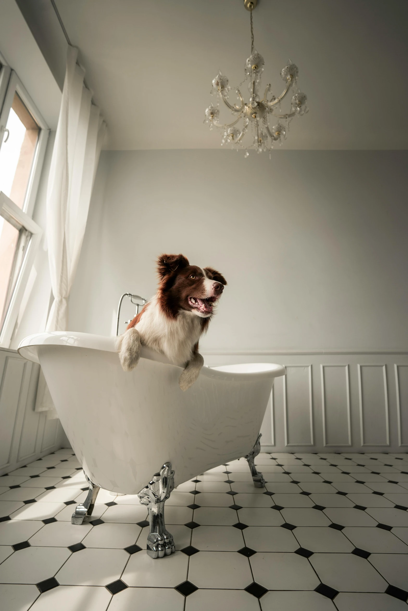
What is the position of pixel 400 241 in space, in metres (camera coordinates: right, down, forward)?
(2.11, -0.69, 3.54)

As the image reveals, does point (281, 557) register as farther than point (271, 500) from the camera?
No

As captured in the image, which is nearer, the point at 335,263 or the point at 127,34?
the point at 127,34

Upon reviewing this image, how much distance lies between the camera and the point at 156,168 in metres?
3.73

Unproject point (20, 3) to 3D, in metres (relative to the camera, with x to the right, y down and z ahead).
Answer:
(-1.23, -2.03, 2.21)

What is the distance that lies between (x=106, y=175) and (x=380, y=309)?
10.9 feet

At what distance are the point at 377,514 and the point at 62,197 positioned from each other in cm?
299

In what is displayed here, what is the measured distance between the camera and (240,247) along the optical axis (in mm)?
3531

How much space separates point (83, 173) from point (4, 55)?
0.99 m

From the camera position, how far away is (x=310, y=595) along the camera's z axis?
1.11m

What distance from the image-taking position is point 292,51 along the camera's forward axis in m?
2.65

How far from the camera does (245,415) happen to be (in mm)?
2012

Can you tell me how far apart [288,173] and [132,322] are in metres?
2.94

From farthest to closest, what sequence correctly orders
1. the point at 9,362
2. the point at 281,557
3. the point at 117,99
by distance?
the point at 117,99 → the point at 9,362 → the point at 281,557

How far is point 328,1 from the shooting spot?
2.30 m

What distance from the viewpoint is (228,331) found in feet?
11.0

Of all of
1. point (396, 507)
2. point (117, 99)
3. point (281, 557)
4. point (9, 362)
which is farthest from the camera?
point (117, 99)

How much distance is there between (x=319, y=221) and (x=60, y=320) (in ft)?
9.17

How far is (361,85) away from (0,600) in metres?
4.05

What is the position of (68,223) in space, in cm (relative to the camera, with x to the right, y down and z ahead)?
(-115, -70, 281)

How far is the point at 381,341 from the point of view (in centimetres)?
332

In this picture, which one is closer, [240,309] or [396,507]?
[396,507]

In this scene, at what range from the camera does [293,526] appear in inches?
63.7
